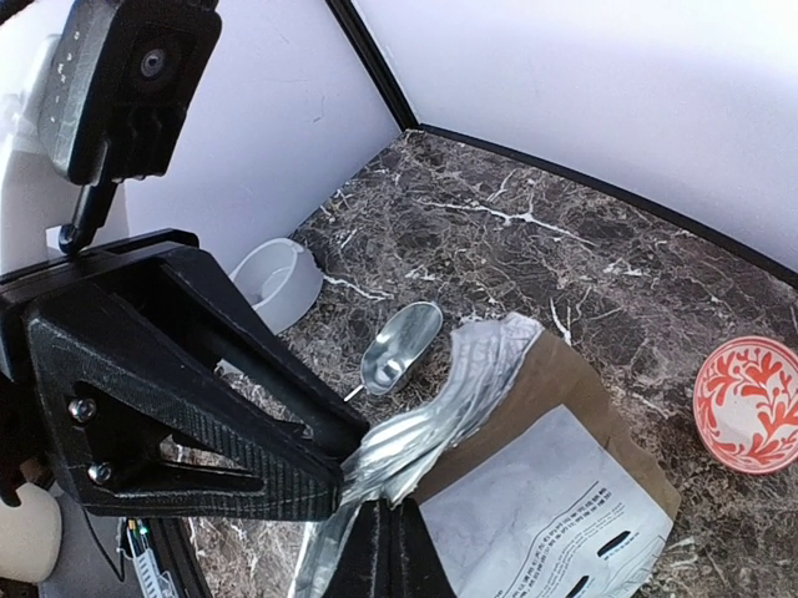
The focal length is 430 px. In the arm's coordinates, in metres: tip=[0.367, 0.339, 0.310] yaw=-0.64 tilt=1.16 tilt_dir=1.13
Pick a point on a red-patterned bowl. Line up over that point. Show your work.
Red-patterned bowl: pixel (746, 383)
Going straight down, the gripper lands at: (533, 556)
Offset right in the image ≈ 0.219 m
Offset up in the image ≈ 0.098 m
Image right, in the arm's axes = (cos(yaw), sin(yaw)) = (cos(-0.64), sin(-0.64)) = (0.802, -0.597)
Image up, in the arm's axes = (-sin(yaw), cos(yaw)) = (0.597, 0.802)
Move = offset right × image right + offset up × image up = 0.219 × (0.802, -0.597) + 0.098 × (0.597, 0.802) = (0.234, -0.052) m
Target = tip + move = (0.367, 0.339) + (0.234, -0.052) = (0.601, 0.287) m
Length of the move = √(0.234² + (-0.052)²) = 0.240 m
Lined up to begin with (within 0.02 m)? 0.240 ≥ 0.02, so no
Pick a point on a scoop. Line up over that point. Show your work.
Scoop: pixel (403, 341)
Going straight down, the gripper lands at: (533, 556)
Offset right in the image ≈ -0.104 m
Offset up in the image ≈ 0.232 m
Image right, in the arm's axes = (cos(yaw), sin(yaw)) = (cos(-0.64), sin(-0.64)) = (0.802, -0.597)
Image up, in the arm's axes = (-sin(yaw), cos(yaw)) = (0.597, 0.802)
Move = offset right × image right + offset up × image up = -0.104 × (0.802, -0.597) + 0.232 × (0.597, 0.802) = (0.055, 0.248) m
Target = tip + move = (0.367, 0.339) + (0.055, 0.248) = (0.422, 0.587) m
Length of the move = √(0.055² + 0.248²) = 0.254 m
Lined up to begin with (within 0.02 m)? 0.254 ≥ 0.02, so no
